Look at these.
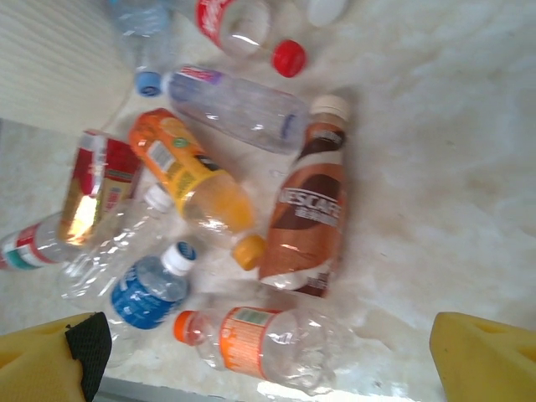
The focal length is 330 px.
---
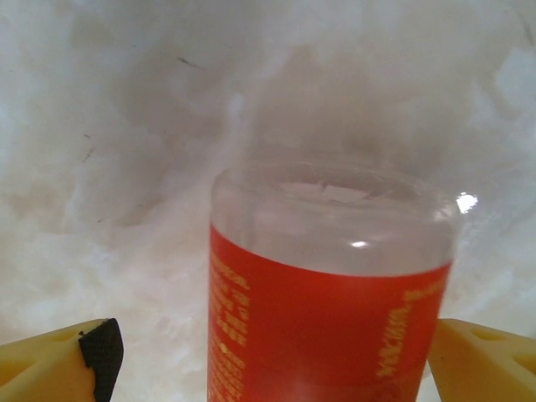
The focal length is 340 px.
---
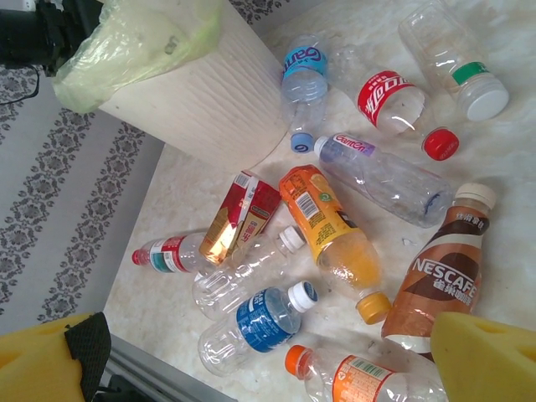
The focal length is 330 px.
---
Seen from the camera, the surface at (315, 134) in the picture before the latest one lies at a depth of 11.4 cm.
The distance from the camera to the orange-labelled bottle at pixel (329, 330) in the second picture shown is 7.0 cm.
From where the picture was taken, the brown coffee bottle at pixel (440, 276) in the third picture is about 26.3 cm away.
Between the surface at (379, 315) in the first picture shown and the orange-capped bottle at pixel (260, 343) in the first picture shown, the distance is 9.6 cm.
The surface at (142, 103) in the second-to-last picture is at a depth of 11.9 cm.
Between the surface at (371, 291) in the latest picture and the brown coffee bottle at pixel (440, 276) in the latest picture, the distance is 7.2 cm.
